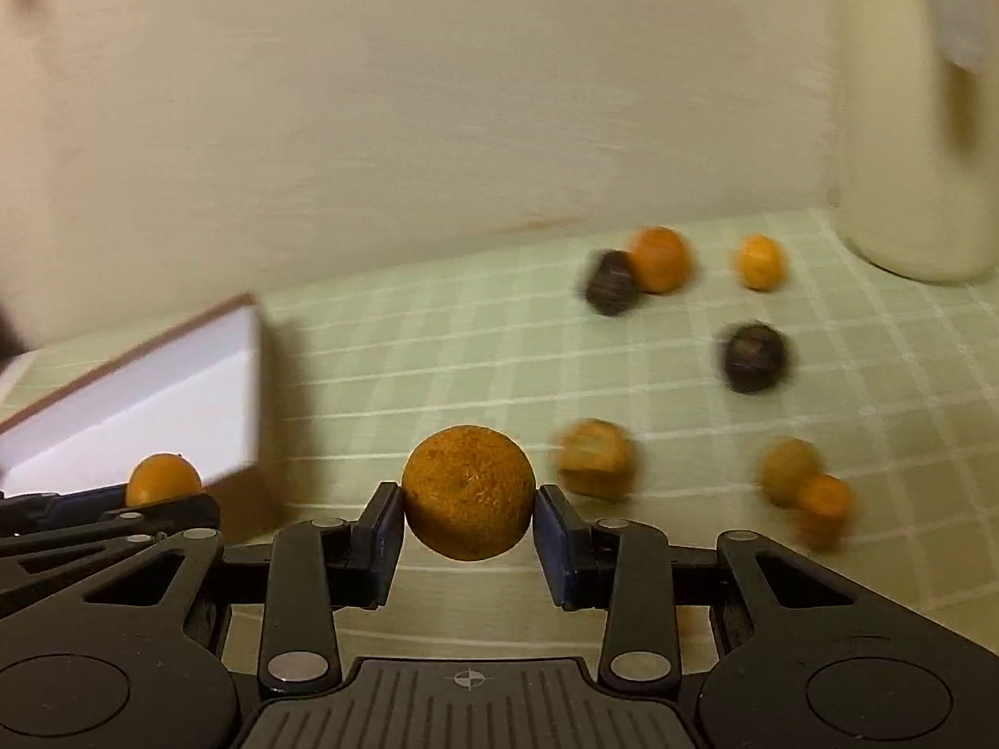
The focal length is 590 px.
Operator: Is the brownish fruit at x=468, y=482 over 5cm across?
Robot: No
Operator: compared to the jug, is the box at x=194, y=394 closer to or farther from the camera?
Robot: Farther
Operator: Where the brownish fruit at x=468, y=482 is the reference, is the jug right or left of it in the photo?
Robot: Right
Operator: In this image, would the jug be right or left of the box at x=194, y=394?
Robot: Right
